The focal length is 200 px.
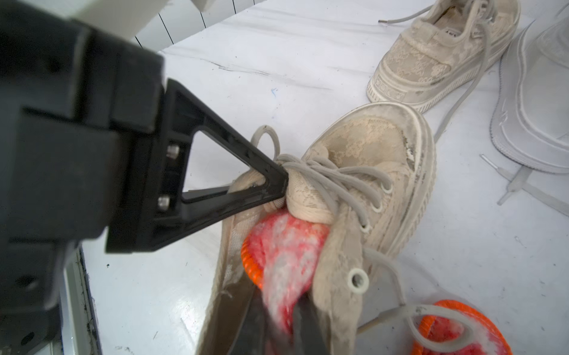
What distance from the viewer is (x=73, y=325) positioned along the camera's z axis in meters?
0.176

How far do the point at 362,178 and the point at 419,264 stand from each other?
11.8cm

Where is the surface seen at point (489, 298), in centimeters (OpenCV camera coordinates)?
(16.7, 9.2, 16.9)

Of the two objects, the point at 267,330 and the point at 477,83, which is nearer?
the point at 267,330

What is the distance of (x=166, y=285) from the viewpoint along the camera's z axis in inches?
7.42

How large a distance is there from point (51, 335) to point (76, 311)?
0.021m

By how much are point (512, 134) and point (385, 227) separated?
213mm

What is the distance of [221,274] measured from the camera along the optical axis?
11.0 centimetres

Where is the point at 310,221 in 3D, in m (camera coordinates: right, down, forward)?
(0.013, 0.021, 0.102)

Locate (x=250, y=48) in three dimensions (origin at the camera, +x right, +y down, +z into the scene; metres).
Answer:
(-0.067, -0.230, 0.385)

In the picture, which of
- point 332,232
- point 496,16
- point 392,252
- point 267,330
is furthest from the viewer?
point 496,16

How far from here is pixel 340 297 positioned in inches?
3.05

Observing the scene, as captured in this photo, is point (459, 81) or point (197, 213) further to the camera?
point (459, 81)

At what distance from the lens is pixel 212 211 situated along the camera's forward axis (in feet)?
0.316

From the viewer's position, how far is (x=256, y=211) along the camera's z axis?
11.9 centimetres

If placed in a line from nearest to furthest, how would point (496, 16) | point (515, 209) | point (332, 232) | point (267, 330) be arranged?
1. point (267, 330)
2. point (332, 232)
3. point (515, 209)
4. point (496, 16)

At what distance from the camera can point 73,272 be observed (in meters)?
0.199

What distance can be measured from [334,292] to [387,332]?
129 mm

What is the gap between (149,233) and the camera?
72mm

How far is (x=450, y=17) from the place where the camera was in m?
0.239

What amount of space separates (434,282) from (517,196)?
127mm

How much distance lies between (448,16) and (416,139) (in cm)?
20.9

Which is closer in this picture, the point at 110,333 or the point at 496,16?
the point at 110,333
